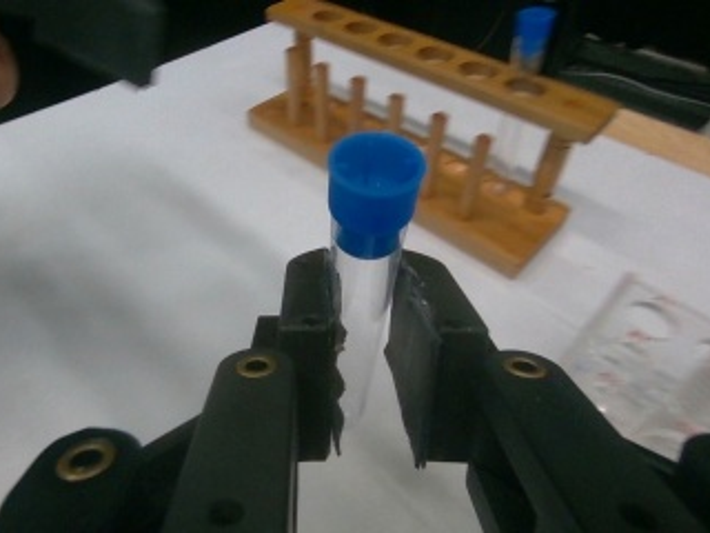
For this photo, is pixel (447,336) or pixel (105,236) closer to the camera? Reply in plain English.
Pixel (447,336) and pixel (105,236) differ in depth, and the closer of them is pixel (447,336).
depth from camera for pixel (160,491)
Reply in plain English.
From where the picture was taken, pixel (160,491) is about 6.0 cm away.
Which is farther out, pixel (369,243) or pixel (271,263)? Reply in plain English.
Of pixel (369,243) and pixel (271,263), the one farther from the camera is pixel (271,263).
How much distance lies between pixel (160,491) and pixel (271,263), point to point? Reply in plain English.
The distance from pixel (160,491) to pixel (271,263) is 23.5 cm.
